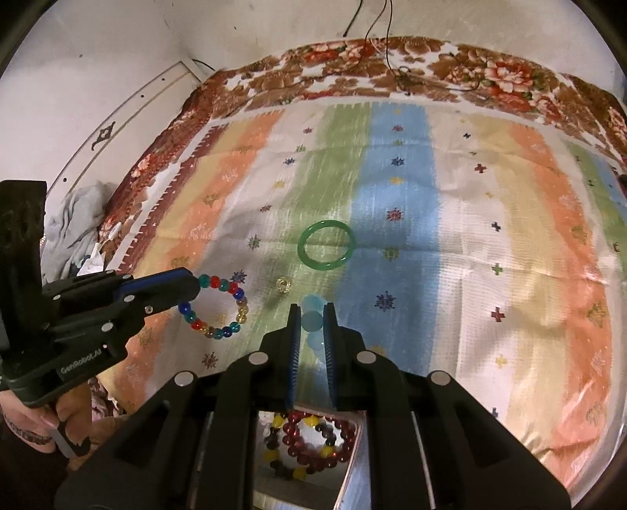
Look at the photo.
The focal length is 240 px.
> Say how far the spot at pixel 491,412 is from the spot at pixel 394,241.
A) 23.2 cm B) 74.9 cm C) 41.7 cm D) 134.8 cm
A) 23.2 cm
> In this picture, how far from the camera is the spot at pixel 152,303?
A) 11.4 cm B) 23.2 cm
A) 11.4 cm
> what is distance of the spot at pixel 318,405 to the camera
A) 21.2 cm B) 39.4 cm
A) 21.2 cm
